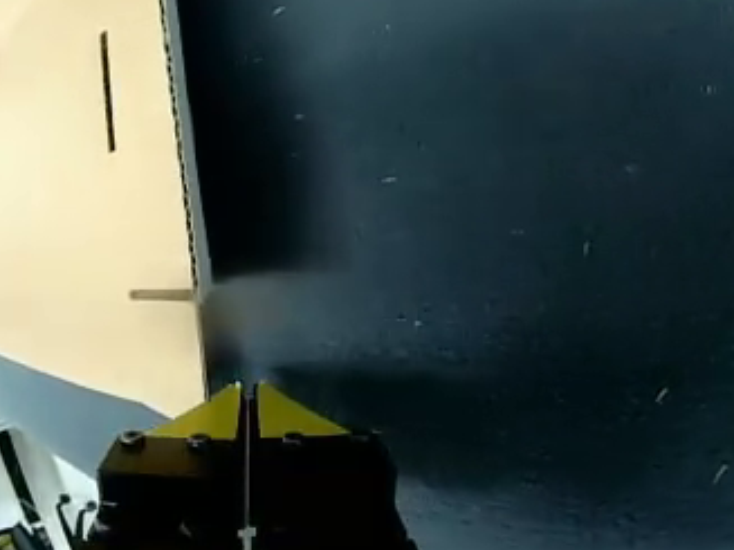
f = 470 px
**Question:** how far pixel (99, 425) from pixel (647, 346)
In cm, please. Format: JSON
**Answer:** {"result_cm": 19.6}

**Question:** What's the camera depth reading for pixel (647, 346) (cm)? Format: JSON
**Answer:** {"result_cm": 7.5}

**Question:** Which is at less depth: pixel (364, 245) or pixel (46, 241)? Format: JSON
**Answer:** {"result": "pixel (364, 245)"}

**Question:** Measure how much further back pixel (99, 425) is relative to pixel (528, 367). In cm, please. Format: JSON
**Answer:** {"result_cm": 8.5}

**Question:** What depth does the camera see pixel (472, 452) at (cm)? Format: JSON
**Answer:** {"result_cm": 9.5}

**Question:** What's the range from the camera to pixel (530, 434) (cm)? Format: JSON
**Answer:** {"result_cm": 8.9}

